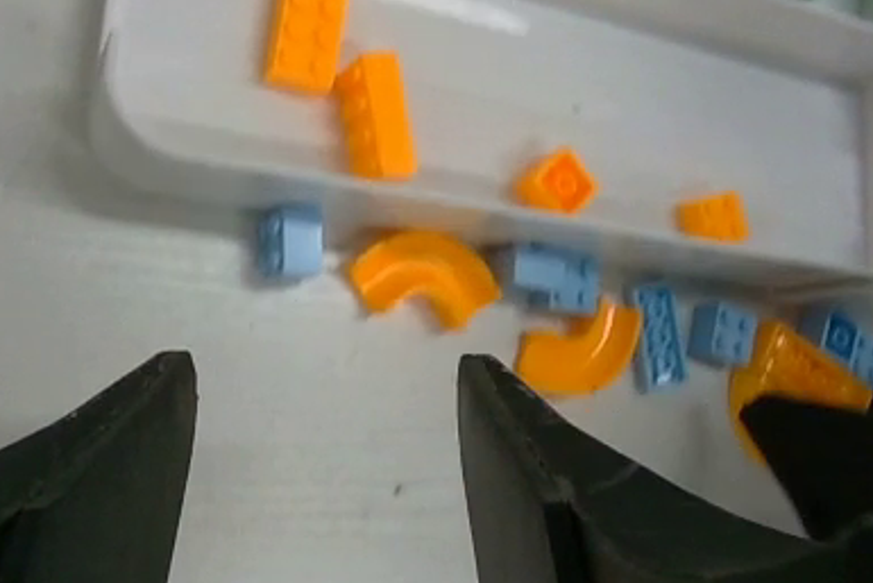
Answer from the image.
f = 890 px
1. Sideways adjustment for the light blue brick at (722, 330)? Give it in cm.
11.3 to the right
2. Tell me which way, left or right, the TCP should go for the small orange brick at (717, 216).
right
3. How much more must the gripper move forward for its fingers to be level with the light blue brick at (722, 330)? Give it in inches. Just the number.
2.9
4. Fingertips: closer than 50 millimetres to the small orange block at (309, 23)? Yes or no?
no
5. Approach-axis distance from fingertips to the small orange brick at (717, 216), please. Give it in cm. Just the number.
10.2
